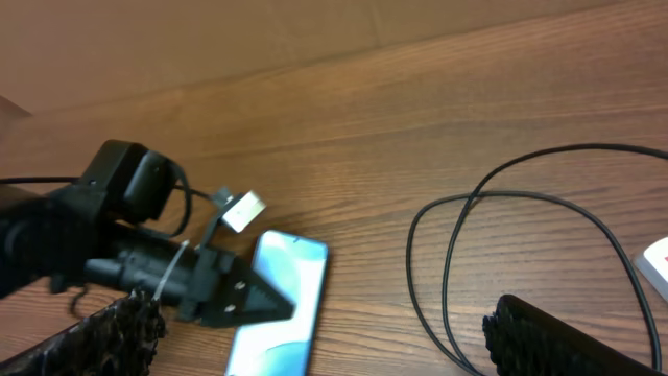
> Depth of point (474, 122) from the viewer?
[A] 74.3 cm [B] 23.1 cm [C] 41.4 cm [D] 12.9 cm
[C] 41.4 cm
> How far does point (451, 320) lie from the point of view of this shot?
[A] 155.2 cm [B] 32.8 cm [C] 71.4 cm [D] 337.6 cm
[B] 32.8 cm
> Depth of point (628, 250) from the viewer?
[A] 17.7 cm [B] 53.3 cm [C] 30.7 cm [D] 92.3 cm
[C] 30.7 cm
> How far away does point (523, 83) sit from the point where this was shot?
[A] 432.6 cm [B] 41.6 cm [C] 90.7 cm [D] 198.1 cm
[B] 41.6 cm
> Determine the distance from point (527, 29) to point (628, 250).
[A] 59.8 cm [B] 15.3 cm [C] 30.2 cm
[C] 30.2 cm
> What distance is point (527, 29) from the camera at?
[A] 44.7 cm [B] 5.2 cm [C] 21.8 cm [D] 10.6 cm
[A] 44.7 cm
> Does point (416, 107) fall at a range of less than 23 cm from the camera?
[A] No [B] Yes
[A] No
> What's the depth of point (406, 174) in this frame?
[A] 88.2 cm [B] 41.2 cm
[B] 41.2 cm
